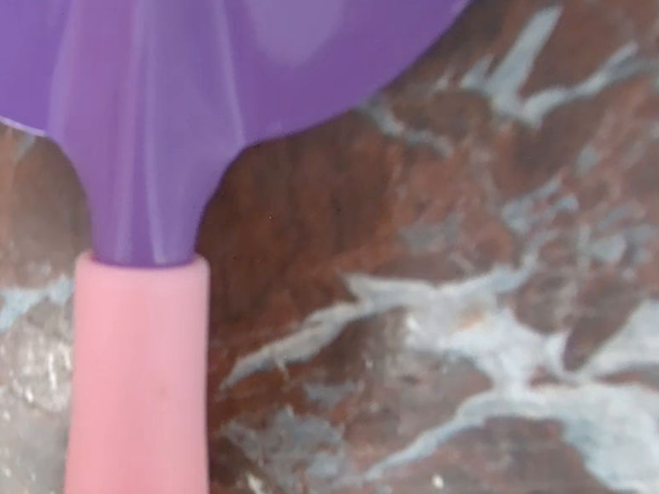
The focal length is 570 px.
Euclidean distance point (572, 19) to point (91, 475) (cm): 7.4
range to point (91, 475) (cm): 6.6
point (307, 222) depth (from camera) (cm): 8.1
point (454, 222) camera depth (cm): 8.5
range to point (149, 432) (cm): 6.5
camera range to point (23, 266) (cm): 7.7
